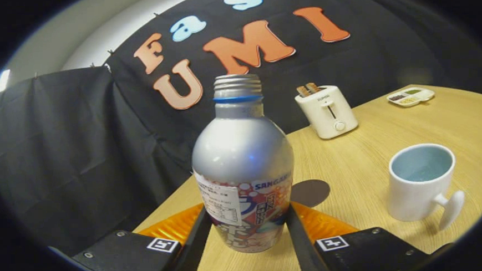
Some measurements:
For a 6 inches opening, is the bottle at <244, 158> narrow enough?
Yes
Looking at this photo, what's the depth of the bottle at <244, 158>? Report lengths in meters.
0.093 meters
